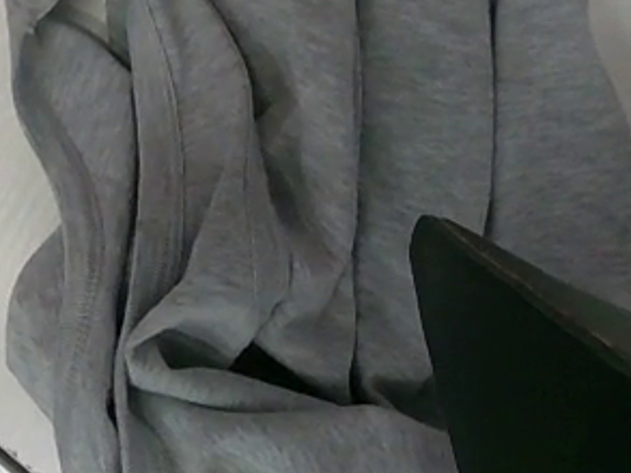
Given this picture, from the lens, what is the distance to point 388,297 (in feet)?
0.893

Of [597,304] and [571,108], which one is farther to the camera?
[571,108]

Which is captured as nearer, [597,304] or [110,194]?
[597,304]

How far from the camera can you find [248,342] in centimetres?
25.4

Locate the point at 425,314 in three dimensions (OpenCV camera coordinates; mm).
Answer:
(18, 13, 154)

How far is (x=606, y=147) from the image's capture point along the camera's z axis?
262mm

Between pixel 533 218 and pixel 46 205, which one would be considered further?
pixel 46 205

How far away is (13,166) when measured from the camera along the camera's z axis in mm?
297

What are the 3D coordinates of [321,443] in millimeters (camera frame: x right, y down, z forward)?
(1, 58, 250)

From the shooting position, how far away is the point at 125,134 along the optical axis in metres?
0.268

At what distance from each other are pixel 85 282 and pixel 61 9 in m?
0.101

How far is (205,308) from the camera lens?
0.777 feet

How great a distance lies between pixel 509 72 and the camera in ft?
0.845

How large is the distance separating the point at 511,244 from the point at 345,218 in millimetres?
52

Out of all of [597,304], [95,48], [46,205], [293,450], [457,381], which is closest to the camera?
[597,304]

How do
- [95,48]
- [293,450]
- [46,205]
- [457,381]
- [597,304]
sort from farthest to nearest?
1. [46,205]
2. [95,48]
3. [293,450]
4. [457,381]
5. [597,304]

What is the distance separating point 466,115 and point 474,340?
0.141m

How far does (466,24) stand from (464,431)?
15.1 centimetres

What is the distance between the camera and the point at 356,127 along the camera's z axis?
0.836ft

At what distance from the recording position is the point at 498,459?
0.401 ft

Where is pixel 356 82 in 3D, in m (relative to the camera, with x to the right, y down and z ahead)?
(0.012, -0.046, 0.254)

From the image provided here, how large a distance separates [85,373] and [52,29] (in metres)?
0.116

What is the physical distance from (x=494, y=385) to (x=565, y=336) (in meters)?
0.024
